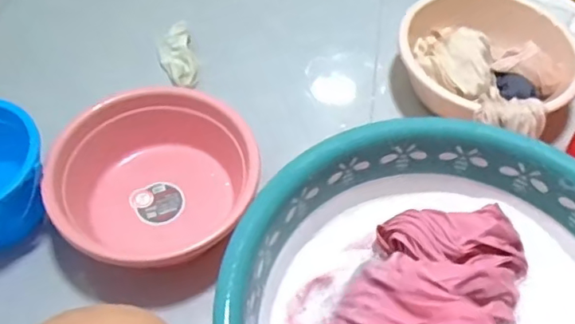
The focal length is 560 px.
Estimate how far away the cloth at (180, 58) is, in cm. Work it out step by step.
Edges: (175, 23), (193, 88)
Actual span ≈ 12.8 cm
Apparent span = sqrt((193 - 175)^2 + (88 - 23)^2) = 67 px
Depth = focal length * actual span / apparent span = 560 * 12.8 / 67 = 107.0 cm
